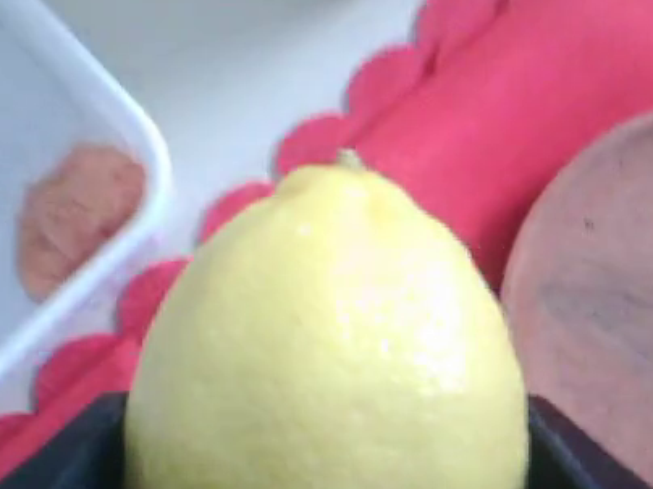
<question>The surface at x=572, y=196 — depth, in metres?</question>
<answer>Around 0.259 m.</answer>
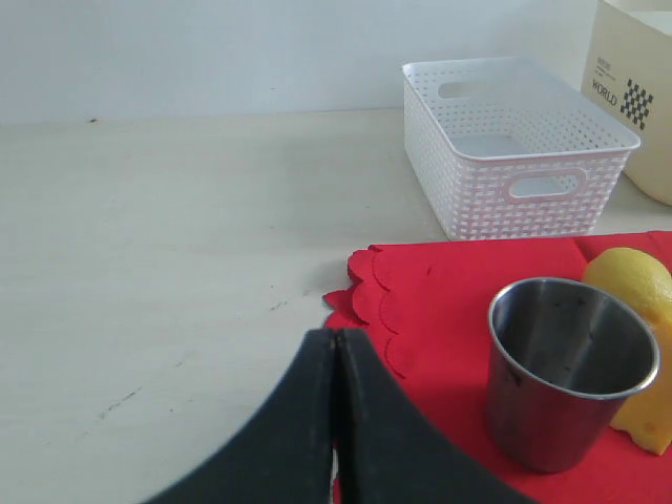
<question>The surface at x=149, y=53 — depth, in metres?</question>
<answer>Around 0.612 m.</answer>
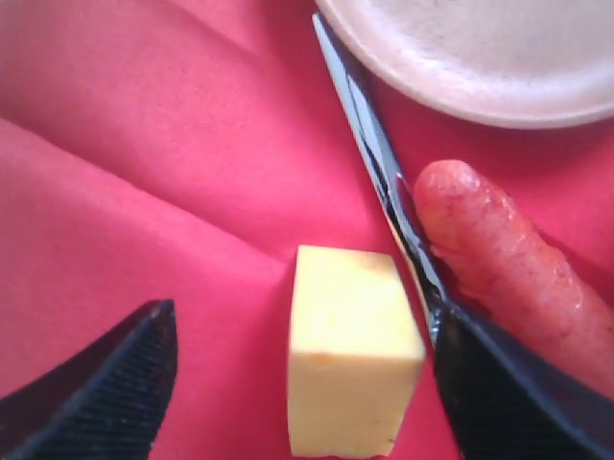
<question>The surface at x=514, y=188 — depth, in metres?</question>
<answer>Around 0.159 m.</answer>
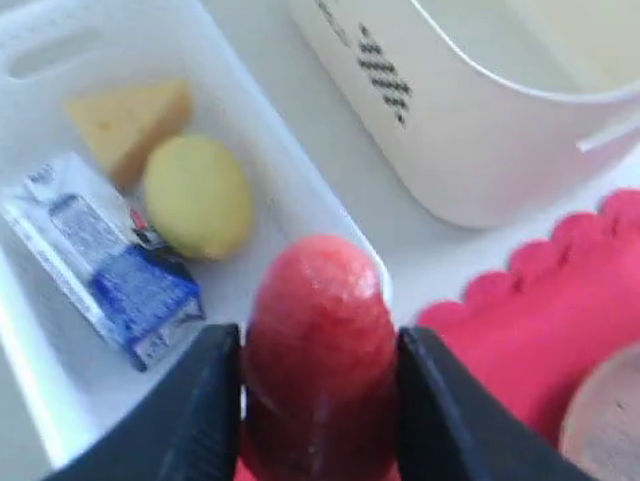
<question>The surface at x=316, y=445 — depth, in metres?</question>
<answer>Around 0.103 m.</answer>
